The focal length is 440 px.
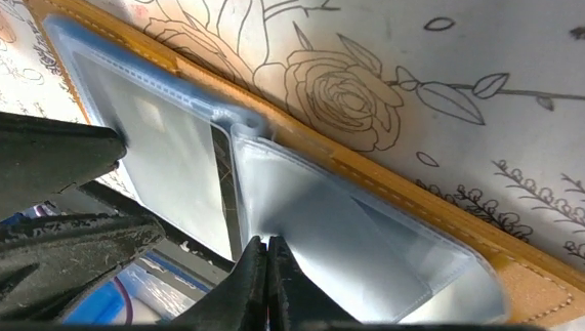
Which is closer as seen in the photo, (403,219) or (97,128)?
(403,219)

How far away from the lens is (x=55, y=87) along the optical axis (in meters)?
0.177

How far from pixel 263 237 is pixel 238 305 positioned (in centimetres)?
5.7

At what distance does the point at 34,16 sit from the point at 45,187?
53 millimetres

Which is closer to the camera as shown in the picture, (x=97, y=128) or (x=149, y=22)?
(x=149, y=22)

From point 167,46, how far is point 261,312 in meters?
0.068

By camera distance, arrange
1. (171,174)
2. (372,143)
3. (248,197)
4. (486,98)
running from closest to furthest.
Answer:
1. (486,98)
2. (372,143)
3. (248,197)
4. (171,174)

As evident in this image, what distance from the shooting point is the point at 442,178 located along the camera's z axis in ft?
0.295

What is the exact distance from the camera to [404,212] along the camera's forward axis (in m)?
0.098

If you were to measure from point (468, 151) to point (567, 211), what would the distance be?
0.064 feet

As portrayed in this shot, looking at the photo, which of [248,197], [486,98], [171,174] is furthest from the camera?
[171,174]

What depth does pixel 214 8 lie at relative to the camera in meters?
0.090

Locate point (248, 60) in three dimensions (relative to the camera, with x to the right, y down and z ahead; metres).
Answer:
(-0.010, -0.022, 0.096)

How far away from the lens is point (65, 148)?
0.441ft

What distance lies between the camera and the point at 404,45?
72 mm

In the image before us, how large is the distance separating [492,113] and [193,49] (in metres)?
0.067

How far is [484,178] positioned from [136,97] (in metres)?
0.092

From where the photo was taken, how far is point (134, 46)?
112 mm

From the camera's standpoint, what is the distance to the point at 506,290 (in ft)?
0.323

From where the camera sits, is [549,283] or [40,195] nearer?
[549,283]

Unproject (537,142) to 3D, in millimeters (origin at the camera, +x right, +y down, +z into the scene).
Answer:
(38, -3, 71)

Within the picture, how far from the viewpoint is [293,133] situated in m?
0.102

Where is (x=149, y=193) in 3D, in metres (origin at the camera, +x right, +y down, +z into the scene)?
(-0.059, 0.011, 0.178)
